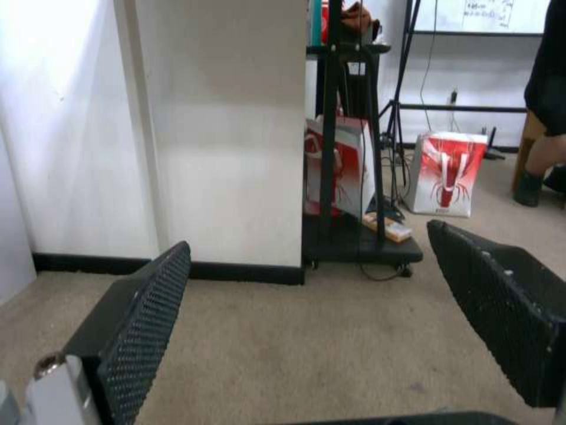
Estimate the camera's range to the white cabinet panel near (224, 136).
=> Around 82.4 cm.
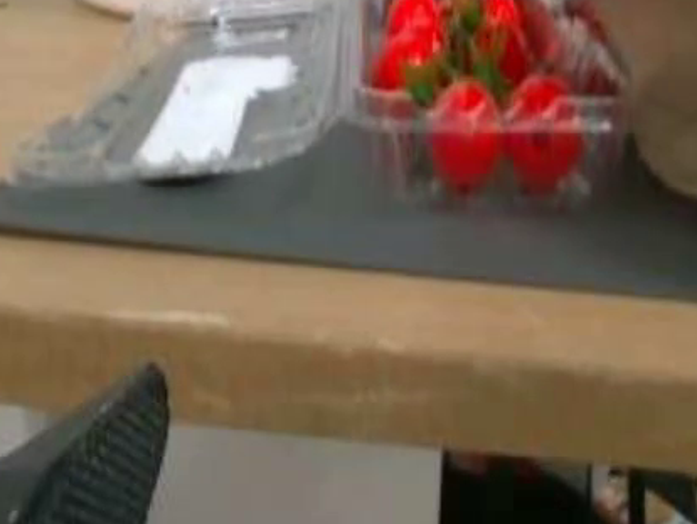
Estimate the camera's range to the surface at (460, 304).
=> Around 21.2 cm.
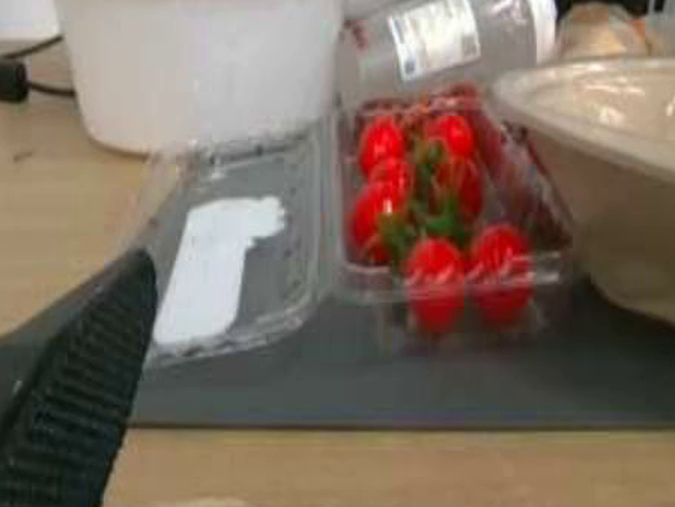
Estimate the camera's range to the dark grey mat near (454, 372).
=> Around 26.3 cm.
